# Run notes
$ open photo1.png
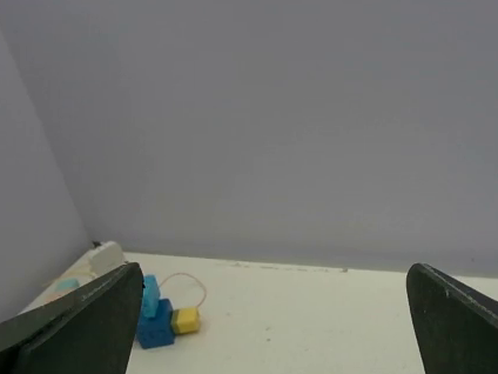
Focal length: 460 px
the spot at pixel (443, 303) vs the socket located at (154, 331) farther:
the socket located at (154, 331)
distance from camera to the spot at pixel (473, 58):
66 centimetres
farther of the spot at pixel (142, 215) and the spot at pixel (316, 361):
the spot at pixel (142, 215)
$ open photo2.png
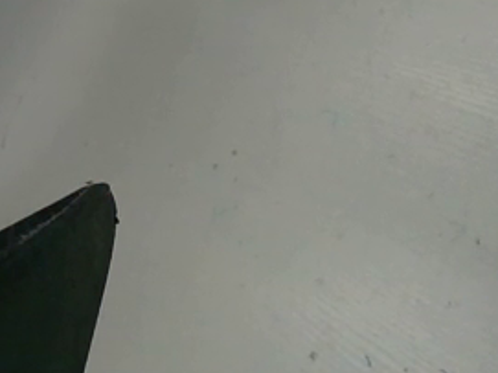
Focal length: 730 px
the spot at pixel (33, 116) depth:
55 centimetres
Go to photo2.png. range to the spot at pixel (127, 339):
44 centimetres
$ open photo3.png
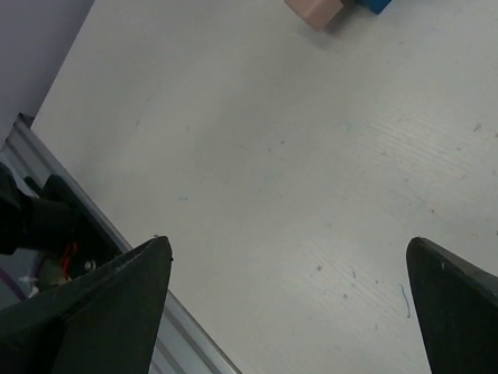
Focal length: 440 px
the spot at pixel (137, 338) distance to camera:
12 centimetres
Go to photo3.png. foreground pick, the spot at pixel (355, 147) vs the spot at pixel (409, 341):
the spot at pixel (409, 341)
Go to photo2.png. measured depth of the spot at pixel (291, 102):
40 centimetres
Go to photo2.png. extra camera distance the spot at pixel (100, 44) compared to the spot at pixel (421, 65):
17 centimetres
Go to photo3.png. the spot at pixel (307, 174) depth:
38 centimetres
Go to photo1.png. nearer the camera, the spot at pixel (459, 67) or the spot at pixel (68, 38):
the spot at pixel (459, 67)
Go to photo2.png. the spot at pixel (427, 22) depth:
35 centimetres
